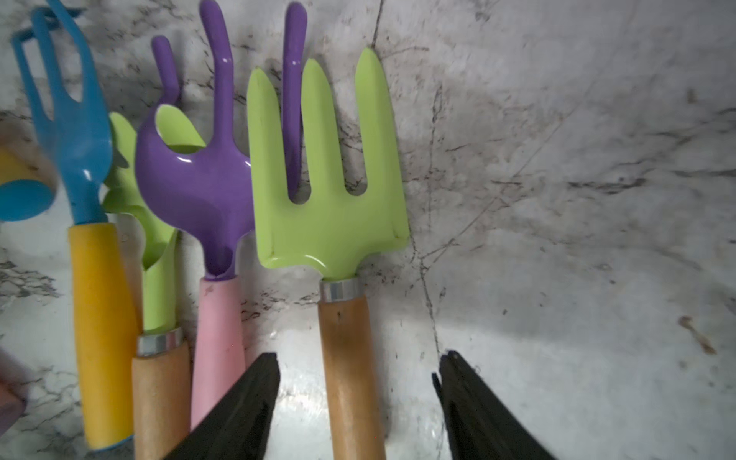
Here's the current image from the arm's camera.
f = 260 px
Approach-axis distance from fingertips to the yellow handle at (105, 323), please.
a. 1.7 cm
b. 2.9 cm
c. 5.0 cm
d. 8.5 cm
b.
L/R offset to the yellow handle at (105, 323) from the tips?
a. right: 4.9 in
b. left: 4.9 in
b.
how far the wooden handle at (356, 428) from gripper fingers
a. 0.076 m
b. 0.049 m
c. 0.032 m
c.
